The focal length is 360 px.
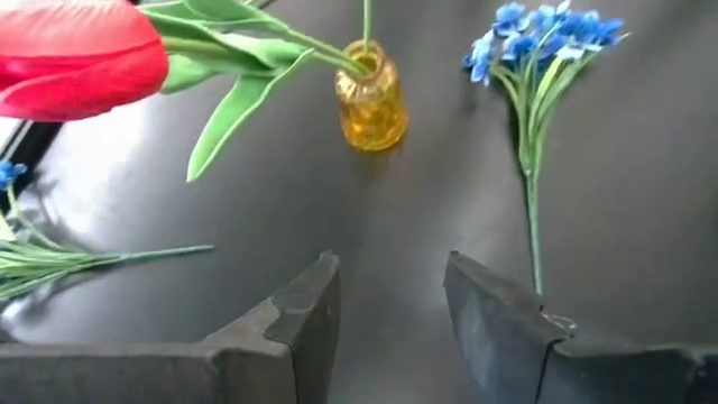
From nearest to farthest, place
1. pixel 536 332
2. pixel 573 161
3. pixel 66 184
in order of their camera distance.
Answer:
pixel 536 332 < pixel 573 161 < pixel 66 184

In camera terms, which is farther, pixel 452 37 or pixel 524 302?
pixel 452 37

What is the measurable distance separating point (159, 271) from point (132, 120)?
0.597 ft

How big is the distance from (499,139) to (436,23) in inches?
6.07

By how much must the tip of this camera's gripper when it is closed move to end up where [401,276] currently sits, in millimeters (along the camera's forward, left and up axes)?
(237, -27, -49)

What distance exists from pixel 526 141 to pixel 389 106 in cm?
13.9

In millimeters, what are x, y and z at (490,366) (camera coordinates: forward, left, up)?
(77, -27, -34)

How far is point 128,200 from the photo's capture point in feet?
1.31

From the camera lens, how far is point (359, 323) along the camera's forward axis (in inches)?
13.43

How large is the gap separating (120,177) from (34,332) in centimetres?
18.1

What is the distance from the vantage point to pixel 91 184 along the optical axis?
407mm

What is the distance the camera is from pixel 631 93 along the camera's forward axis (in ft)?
1.20

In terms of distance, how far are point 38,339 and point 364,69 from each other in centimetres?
42.8

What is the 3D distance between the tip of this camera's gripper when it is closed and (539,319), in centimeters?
4.9

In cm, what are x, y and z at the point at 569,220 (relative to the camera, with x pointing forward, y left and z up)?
(34.2, -19.6, -1.4)

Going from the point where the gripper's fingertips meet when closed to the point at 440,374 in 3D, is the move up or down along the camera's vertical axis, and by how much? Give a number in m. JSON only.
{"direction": "down", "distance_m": 0.132}

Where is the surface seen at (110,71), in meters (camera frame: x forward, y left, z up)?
(0.095, 0.066, 0.035)

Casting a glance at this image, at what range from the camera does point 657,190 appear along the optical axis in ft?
1.12

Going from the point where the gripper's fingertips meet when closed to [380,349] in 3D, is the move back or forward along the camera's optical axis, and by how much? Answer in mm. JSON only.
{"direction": "forward", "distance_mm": 224}

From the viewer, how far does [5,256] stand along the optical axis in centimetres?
37.4

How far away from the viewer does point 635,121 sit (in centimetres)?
35.8

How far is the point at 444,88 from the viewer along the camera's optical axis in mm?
387

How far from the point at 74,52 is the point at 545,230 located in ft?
1.17

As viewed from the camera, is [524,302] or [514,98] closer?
[524,302]

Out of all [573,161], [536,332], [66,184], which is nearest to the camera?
[536,332]

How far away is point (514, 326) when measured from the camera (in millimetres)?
67

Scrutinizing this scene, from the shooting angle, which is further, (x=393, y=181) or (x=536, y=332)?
(x=393, y=181)
